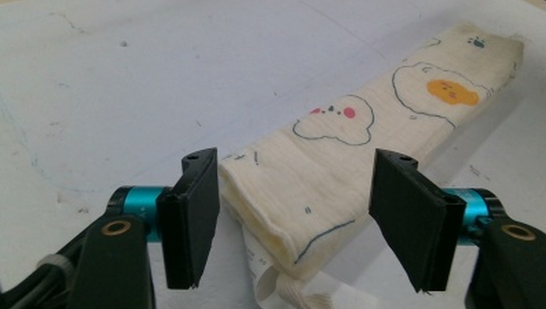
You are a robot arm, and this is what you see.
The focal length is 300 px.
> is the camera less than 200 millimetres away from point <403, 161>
yep
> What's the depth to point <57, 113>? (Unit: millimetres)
Close to 186 millimetres.
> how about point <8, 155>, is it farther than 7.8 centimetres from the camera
yep
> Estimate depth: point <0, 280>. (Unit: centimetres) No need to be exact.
13 centimetres.
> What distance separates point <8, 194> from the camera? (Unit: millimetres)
The depth is 151 millimetres.
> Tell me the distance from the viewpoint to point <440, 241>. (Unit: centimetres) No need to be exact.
That's 7 centimetres.
